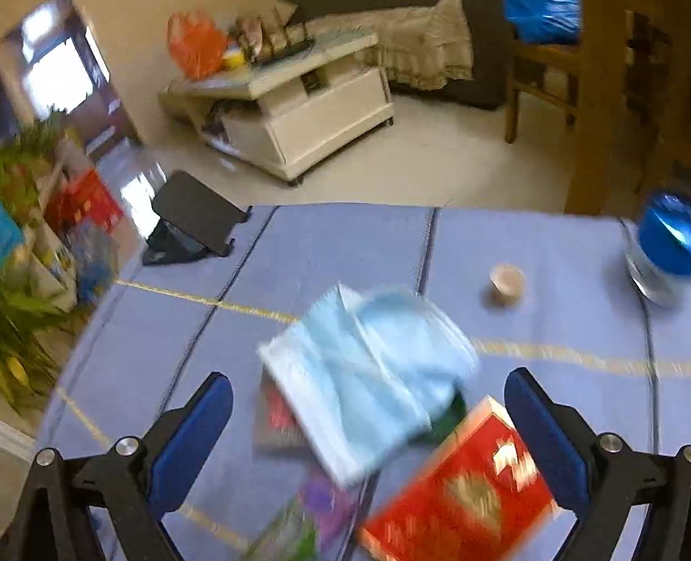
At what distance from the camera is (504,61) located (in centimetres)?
103.6

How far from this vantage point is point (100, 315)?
31.9 centimetres

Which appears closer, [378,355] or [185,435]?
[185,435]

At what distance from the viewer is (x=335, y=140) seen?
1252 mm

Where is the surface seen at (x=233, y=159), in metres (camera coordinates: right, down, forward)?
(-0.584, -0.622, 1.610)

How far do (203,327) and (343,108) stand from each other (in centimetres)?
118.1

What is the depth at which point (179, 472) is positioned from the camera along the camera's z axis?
6.8cm

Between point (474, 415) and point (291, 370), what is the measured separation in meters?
0.091

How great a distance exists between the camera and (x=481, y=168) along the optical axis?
102.5 cm

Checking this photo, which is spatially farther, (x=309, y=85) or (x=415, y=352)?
(x=309, y=85)

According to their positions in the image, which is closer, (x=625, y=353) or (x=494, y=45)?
(x=625, y=353)

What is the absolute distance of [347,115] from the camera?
1230mm

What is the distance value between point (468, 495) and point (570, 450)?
8.5cm

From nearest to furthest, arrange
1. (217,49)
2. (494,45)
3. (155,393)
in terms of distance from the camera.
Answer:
(155,393)
(494,45)
(217,49)

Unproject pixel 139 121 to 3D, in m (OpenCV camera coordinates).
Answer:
(-1.885, -1.418, 2.402)

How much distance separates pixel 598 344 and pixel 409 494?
0.459 feet

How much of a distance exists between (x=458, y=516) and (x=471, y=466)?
0.025 m

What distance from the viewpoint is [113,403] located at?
0.759ft

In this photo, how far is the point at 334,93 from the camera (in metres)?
1.144

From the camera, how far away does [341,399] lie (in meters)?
0.151

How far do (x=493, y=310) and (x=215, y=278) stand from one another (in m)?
0.234

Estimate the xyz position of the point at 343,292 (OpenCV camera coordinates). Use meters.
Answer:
(-0.001, 0.006, 0.172)

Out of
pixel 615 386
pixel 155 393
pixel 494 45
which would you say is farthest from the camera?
pixel 494 45
